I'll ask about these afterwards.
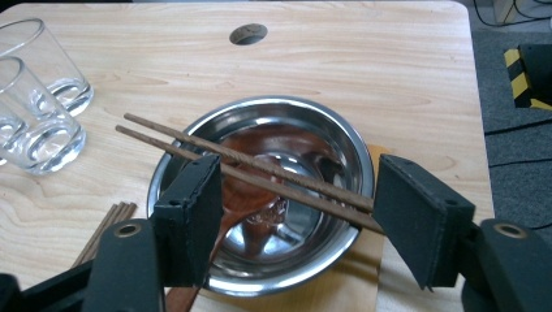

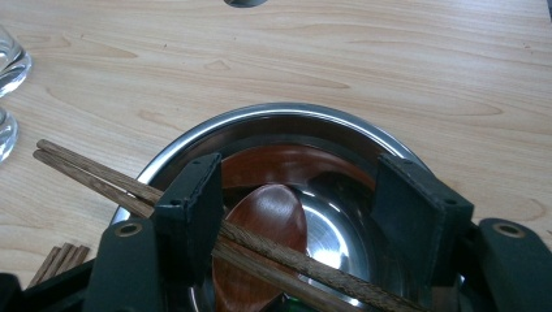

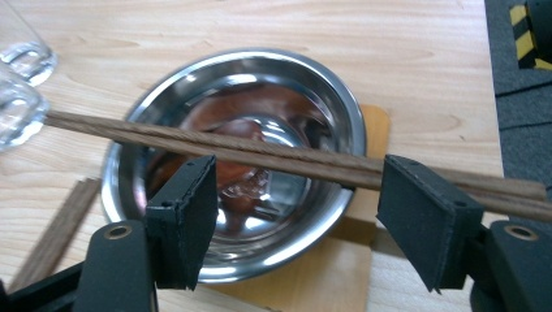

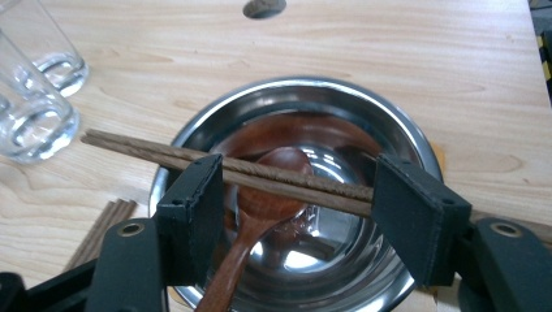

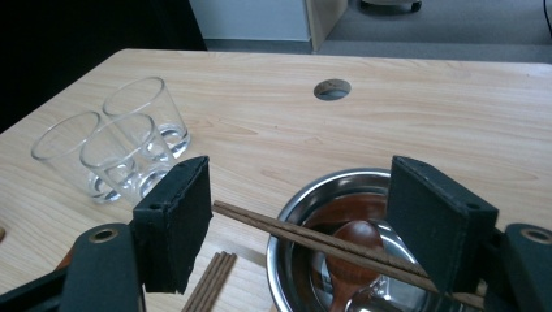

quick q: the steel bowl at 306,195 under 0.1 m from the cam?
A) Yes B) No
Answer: B
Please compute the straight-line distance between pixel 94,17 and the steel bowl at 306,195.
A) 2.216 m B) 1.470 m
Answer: B
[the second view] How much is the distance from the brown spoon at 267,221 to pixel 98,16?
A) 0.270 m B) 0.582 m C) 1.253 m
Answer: A
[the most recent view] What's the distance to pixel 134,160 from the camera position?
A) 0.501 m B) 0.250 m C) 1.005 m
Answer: B
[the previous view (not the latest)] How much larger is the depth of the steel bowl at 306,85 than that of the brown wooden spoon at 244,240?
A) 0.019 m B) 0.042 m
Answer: B
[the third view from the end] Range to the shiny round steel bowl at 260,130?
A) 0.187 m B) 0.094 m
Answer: A
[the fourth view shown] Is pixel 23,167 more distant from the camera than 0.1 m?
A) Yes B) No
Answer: A
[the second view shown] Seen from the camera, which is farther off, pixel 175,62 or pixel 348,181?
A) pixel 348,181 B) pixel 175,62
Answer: B
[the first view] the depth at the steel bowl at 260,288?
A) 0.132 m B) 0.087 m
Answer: A
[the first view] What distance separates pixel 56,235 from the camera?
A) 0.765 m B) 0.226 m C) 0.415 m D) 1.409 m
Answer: B
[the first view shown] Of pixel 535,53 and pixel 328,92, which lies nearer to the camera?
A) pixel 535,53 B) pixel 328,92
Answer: B
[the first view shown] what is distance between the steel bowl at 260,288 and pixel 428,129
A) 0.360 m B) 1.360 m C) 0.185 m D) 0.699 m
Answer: C
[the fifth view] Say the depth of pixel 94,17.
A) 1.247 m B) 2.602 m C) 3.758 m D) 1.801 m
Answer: A
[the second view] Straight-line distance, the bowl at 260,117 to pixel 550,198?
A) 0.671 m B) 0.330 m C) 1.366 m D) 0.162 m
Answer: D
